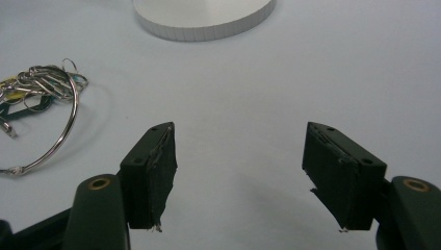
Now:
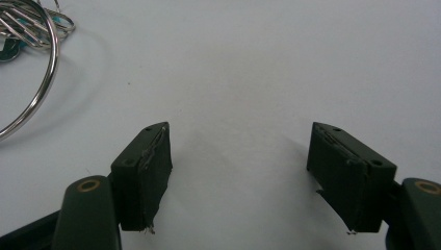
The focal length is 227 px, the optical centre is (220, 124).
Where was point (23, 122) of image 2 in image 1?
[53, 152]
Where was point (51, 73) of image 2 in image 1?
[73, 116]
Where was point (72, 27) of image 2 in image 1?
[86, 82]
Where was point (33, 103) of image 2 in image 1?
[61, 139]
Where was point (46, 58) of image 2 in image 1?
[69, 106]
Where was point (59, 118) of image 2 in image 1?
[79, 146]
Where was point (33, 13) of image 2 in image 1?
[60, 76]
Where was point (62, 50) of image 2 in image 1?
[80, 99]
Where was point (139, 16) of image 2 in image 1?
[134, 68]
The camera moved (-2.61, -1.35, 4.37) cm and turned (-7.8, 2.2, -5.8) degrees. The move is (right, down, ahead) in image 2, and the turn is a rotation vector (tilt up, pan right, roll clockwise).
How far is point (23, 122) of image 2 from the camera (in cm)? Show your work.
In image 1: (53, 152)
Lens distortion: small
Without the rotation = (53, 152) rotated by (7.8, -2.2, 5.8) degrees = (39, 103)
Parallax in y = 103 - 122 = -19 px
Pixels from centre = 103 - 124 = -21 px
Depth = (focal length * move down - pixels from centre * move ahead) / parallax = (227 * (-1.35) - (-21) * 4.37) / (-19) = (-306.45 - (-91.77)) / (-19) = -214.68 / (-19) = 11.3 cm
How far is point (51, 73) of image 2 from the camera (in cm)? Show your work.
In image 1: (73, 116)
Lens distortion: small
Without the rotation = (73, 116) rotated by (7.8, -2.2, 5.8) degrees = (61, 68)
Parallax in x = 61 - 51 = 10 px
Pixels from centre = 61 - 220 = -159 px
Depth = (focal length * move right - pixels from centre * move ahead) / parallax = (227 * (-2.61) - (-159) * 4.37) / 10 = (-592.47 - (-694.83)) / 10 = 102.36 / 10 = 10.2 cm
